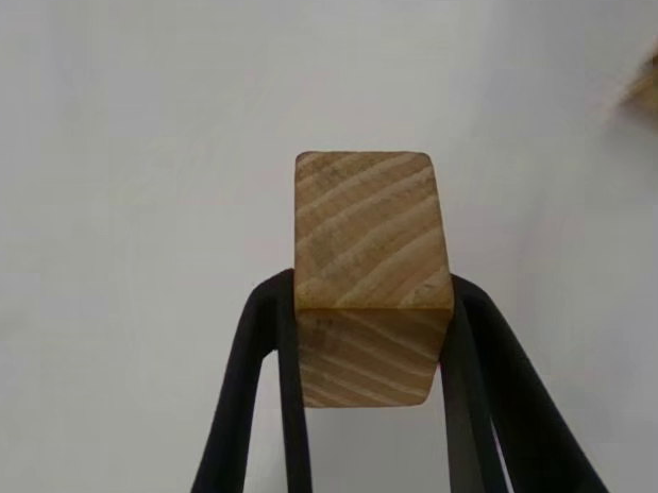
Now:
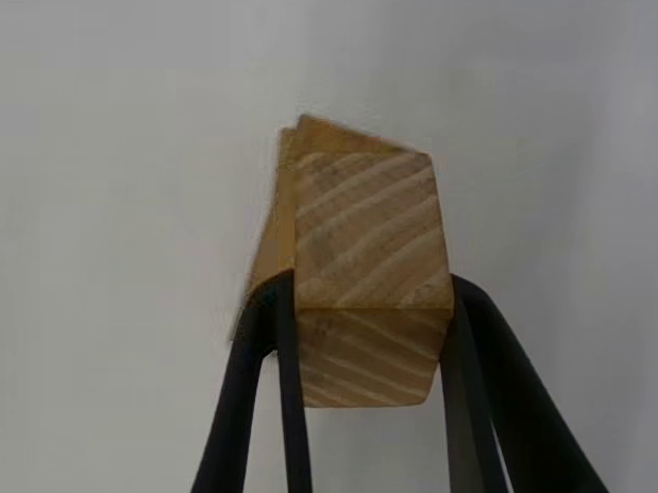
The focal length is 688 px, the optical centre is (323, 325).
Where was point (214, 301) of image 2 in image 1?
[607, 68]
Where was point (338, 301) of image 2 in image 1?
moved
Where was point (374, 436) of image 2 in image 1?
out of view
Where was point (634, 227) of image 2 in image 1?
out of view
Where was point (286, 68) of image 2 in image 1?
out of view
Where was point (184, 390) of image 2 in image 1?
[554, 128]
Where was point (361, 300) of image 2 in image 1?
moved
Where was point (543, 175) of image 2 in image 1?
out of view
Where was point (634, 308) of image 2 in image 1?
out of view
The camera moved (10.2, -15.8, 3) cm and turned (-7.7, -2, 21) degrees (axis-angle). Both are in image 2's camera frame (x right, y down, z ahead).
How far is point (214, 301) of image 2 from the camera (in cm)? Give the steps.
Match in image 1: (607, 68)
Lens distortion: small
Without the rotation = (607, 68) rotated by (7.7, 2, -21) degrees = (518, -146)
Parallax in y = -146 - 301 = -447 px
Pixels from centre = -146 - 325 = -471 px
Depth = (focal length × move down - pixels from centre × move ahead) / parallax = (688 × (-15.8) - (-471) × 3) / (-447) = (-10870.4 - (-1413)) / (-447) = -9457.4 / (-447) = 21.2 cm
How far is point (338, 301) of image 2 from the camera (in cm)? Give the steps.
Match in image 1: it moved, so can't triangulate
Estimated depth ≈ 11.1 cm
